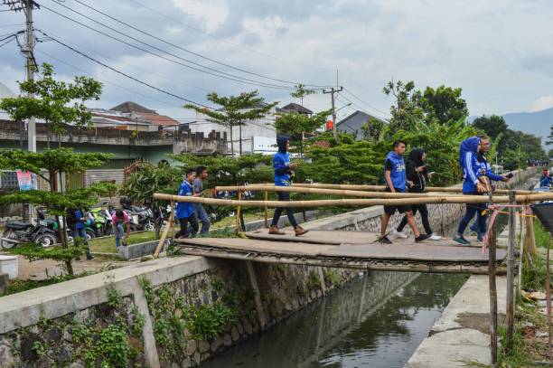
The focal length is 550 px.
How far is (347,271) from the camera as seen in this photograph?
12.9 meters

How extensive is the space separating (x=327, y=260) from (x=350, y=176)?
12706mm

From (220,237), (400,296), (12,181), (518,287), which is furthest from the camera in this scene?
(12,181)

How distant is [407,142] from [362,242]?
59.0 feet

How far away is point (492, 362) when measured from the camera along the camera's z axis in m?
4.88

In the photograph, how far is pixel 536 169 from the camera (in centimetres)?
6494

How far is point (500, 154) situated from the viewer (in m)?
57.9

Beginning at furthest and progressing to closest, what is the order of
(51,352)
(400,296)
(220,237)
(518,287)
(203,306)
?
(400,296), (220,237), (203,306), (518,287), (51,352)

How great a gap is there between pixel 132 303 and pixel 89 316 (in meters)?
0.73

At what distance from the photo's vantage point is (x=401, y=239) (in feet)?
30.7

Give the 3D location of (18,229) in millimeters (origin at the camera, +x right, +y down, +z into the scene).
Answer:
(-6965, 1220, 14914)

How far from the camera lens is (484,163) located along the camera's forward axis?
8.79m

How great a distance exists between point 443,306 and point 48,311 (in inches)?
301

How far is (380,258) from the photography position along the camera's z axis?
7270mm

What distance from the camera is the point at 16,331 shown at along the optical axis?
17.1ft

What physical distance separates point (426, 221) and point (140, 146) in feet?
69.2

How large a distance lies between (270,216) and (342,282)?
22.7 ft

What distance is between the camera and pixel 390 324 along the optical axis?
9.80 metres

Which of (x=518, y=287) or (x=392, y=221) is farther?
(x=392, y=221)

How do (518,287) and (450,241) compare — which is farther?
(450,241)

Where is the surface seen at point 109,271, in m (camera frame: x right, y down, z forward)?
(-2.21, 1.16, 7.33)

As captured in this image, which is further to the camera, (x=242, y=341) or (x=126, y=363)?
(x=242, y=341)

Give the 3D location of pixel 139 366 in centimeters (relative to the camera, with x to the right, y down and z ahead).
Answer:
(-161, 214, 649)
